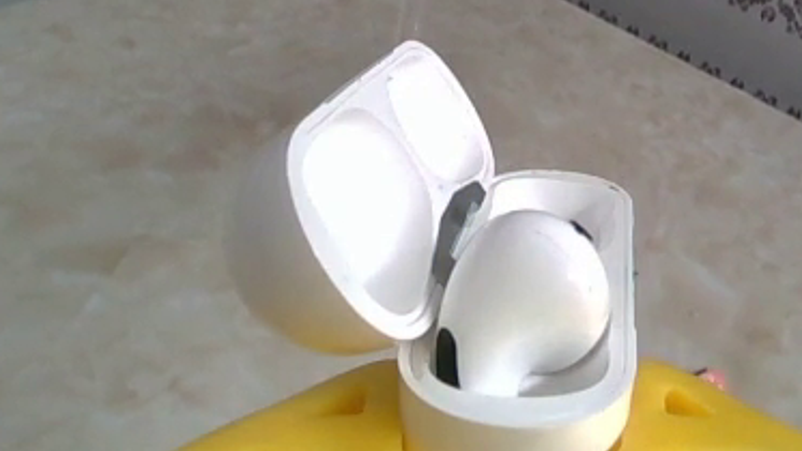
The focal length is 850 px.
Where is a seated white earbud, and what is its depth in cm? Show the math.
Pixel: (521, 306)
Endpoints: (442, 338), (600, 260)
Span in the image = √((600 - 442)² + (338 - 260)²) = 176 px
Physical span ≈ 1.6 cm
Depth = focal length × physical span / span in the image = 850 × 1.6 / 176 = 7.7 cm
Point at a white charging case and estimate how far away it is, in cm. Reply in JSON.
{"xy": [514, 441], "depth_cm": 6.8}
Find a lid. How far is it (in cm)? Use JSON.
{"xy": [364, 207], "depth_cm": 8.0}
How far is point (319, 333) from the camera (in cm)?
7.2
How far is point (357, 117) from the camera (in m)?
0.086
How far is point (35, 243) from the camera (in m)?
0.422
